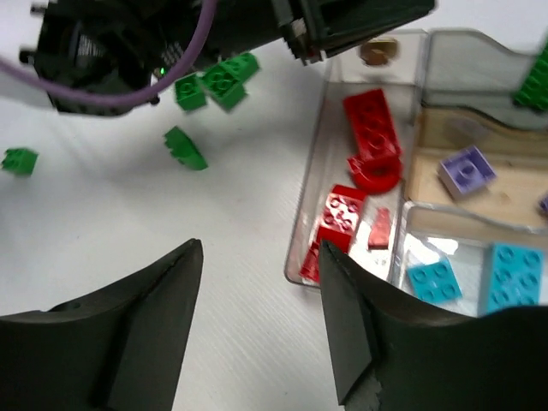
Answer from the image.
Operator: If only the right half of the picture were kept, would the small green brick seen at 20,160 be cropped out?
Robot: yes
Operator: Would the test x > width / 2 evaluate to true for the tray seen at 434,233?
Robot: yes
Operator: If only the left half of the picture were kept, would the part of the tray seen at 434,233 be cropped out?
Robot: yes
